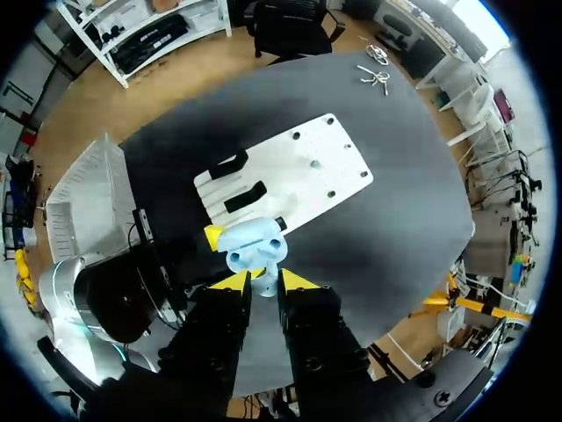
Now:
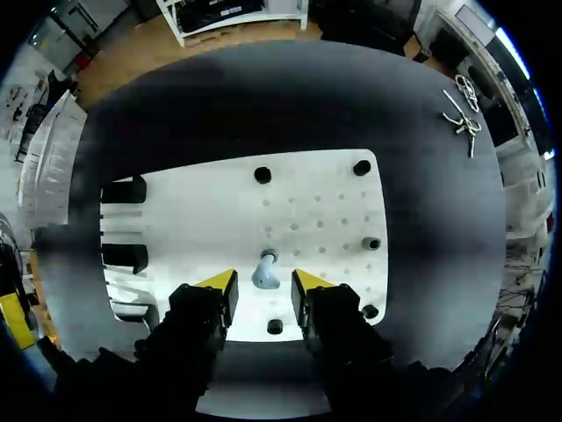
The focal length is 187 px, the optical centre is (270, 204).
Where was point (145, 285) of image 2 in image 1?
[259, 213]
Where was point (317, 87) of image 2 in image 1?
[296, 93]
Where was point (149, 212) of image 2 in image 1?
[247, 172]
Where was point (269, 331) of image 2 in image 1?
[330, 194]
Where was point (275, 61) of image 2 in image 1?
[268, 84]
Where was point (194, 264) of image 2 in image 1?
[284, 183]
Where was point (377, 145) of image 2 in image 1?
[331, 109]
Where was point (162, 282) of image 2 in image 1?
[270, 203]
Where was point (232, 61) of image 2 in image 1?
[244, 89]
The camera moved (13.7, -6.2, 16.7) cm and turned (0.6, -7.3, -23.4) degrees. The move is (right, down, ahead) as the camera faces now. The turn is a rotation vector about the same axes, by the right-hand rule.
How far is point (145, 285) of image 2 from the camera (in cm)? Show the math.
Match in image 1: (259, 213)
Lens distortion: too large to triangulate
Depth by eye: about 13.9 cm
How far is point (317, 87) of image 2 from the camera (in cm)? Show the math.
Match in image 1: (296, 93)
Lens distortion: too large to triangulate
Depth by eye: about 16.3 cm
